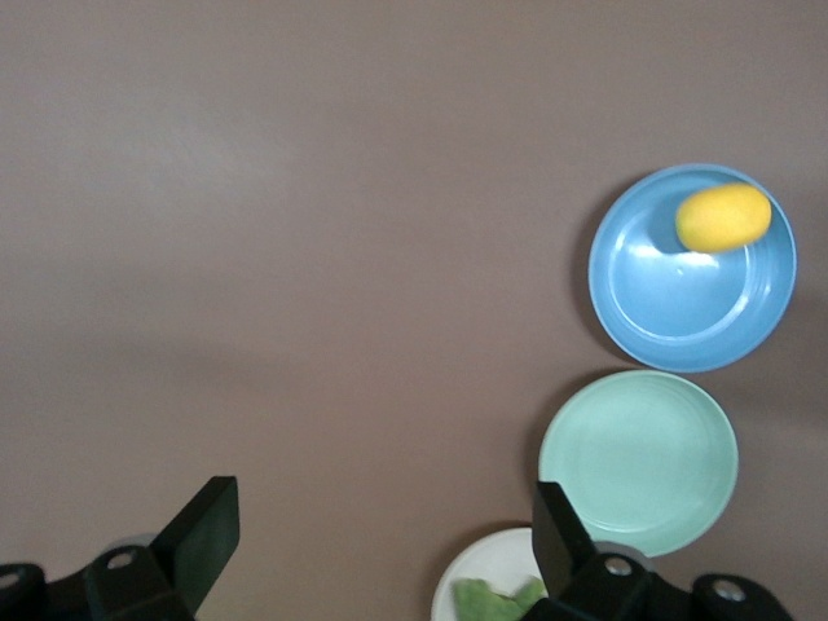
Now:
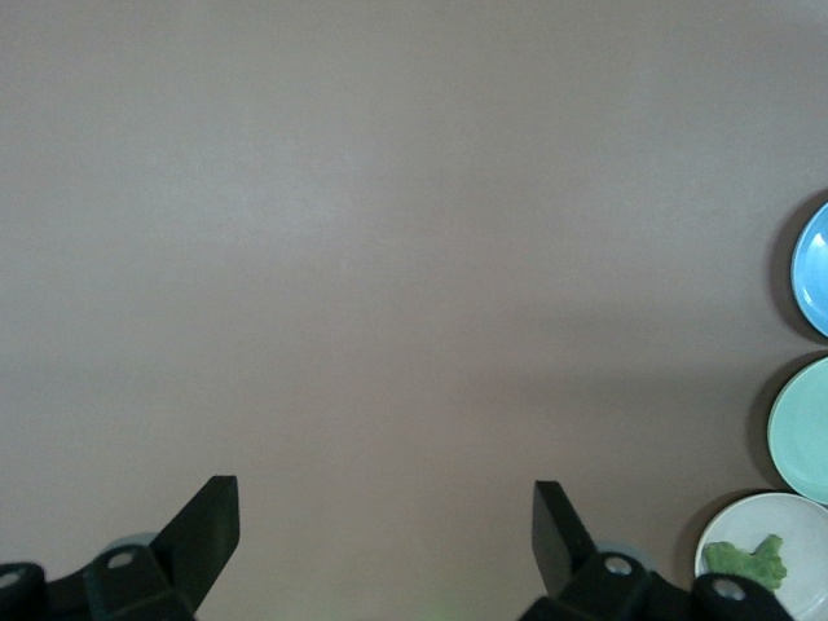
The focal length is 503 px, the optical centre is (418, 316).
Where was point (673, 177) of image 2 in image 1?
[469, 126]
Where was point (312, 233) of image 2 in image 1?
[22, 120]
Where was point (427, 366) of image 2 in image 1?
[147, 308]
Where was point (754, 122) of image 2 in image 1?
[574, 75]
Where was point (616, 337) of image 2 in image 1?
[378, 309]
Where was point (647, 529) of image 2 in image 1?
[392, 551]
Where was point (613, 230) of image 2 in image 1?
[389, 179]
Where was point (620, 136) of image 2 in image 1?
[410, 64]
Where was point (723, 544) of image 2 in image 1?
[479, 581]
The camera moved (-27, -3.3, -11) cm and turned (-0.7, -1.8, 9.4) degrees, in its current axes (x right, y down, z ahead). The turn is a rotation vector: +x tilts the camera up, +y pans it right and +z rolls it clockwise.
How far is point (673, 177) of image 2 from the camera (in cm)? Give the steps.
Match in image 1: (469, 126)
Lens distortion: small
With the camera's turn undone = (469, 126) rotated by (0.7, 1.8, -9.4) degrees = (453, 111)
Shift in x = 453 - 673 = -220 px
Pixels from centre = 453 - 418 = 35 px
Depth = (focal length * move right - pixels from centre * move ahead) / shift = (503 * (-27) - 35 * (-11)) / (-220) = (-13581 - (-385)) / (-220) = -13196 / (-220) = 60.0 cm
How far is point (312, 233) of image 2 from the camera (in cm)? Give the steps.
Match in image 1: (22, 120)
Lens distortion: small
With the camera's turn undone = (22, 120) rotated by (0.7, 1.8, -9.4) degrees = (19, 183)
Shift in x = 19 - 312 = -293 px
Pixels from centre = 19 - 418 = -399 px
Depth = (focal length * move right - pixels from centre * move ahead) / shift = (503 * (-27) - (-399) * (-11)) / (-293) = (-13581 - 4389) / (-293) = -17970 / (-293) = 61.3 cm
